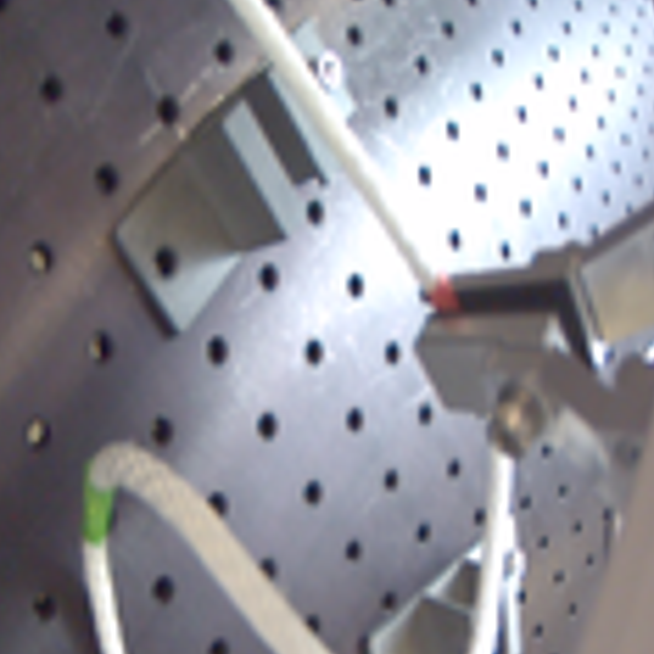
quick check: the surface at x=550, y=170 or the surface at x=92, y=382 closer to cam? -> surface at x=92, y=382
Which is farther away in this picture, the surface at x=41, y=64 or the surface at x=377, y=276? -> surface at x=377, y=276
How far does the camera sit from the surface at x=612, y=148 in m? Digits only. -> 0.323
